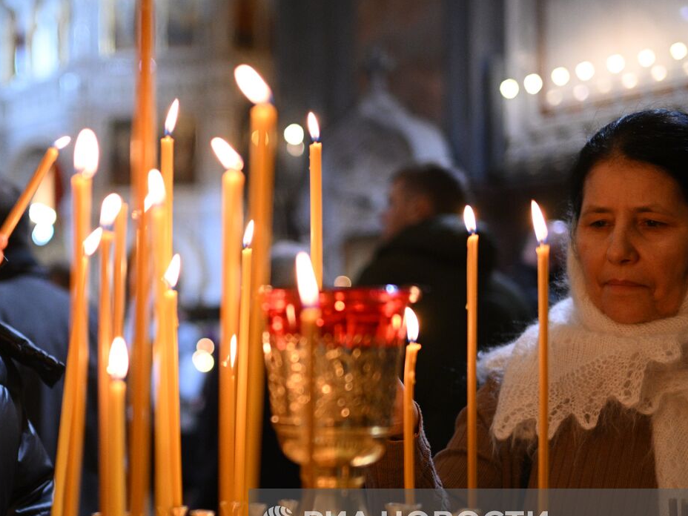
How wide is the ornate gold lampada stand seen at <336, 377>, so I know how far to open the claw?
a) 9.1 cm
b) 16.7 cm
a
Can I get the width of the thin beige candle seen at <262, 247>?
0.9 cm
